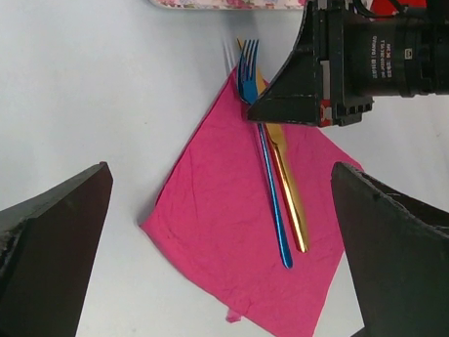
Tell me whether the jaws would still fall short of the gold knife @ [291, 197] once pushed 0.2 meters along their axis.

Nope.

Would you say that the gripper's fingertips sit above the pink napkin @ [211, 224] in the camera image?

Yep.

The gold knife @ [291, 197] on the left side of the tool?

Nope.

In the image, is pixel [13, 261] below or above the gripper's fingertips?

Below.

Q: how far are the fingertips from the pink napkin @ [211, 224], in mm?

186 millimeters.

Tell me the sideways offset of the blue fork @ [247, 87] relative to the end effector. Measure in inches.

Right: 1.0 inches.

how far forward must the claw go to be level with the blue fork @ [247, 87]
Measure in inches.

7.0 inches.

